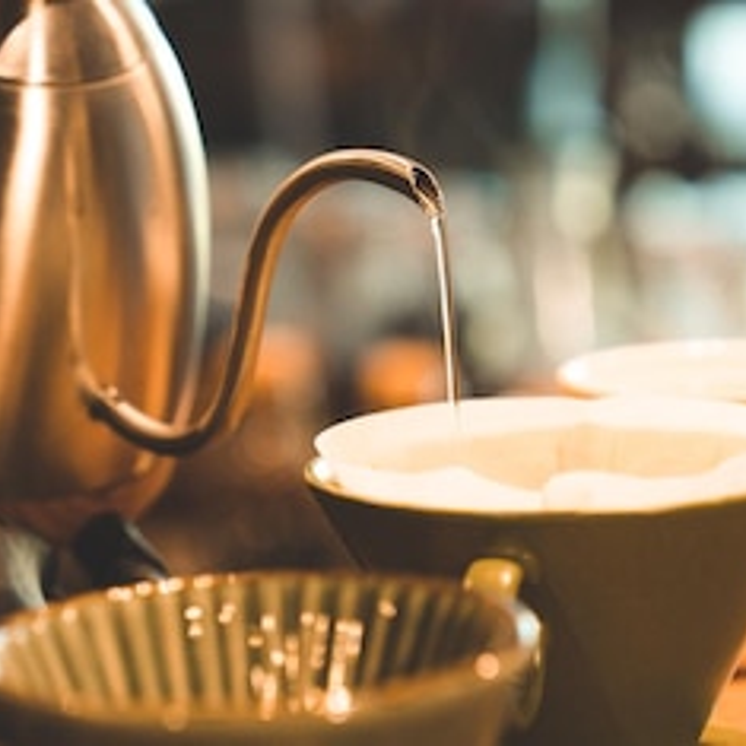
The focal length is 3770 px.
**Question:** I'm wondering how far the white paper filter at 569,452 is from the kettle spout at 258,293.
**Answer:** About 100 mm

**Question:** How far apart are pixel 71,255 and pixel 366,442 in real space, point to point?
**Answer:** About 150 mm

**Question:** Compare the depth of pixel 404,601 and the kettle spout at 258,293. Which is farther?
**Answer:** The kettle spout at 258,293

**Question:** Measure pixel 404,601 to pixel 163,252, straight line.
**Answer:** About 279 mm

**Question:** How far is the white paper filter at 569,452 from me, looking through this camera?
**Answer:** About 913 mm

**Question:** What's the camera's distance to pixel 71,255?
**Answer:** About 1015 mm

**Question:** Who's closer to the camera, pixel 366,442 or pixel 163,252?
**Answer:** Pixel 366,442

